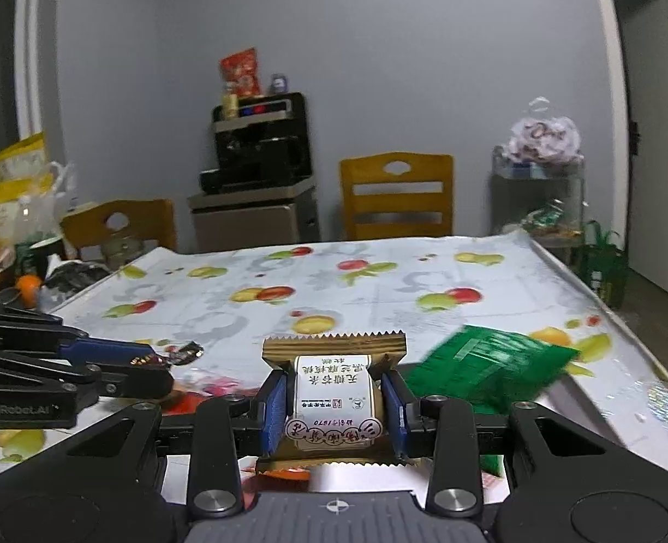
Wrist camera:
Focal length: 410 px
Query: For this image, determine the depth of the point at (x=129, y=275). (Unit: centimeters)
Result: 77.1 cm.
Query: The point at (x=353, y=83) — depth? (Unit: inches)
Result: 59.9 in.
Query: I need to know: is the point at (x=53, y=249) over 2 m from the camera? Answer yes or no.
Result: No.
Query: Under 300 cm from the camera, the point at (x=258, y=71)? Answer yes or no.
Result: Yes.
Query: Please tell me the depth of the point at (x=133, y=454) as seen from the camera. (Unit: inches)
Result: 2.6 in.
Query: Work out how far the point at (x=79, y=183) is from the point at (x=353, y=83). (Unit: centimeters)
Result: 112.4 cm.
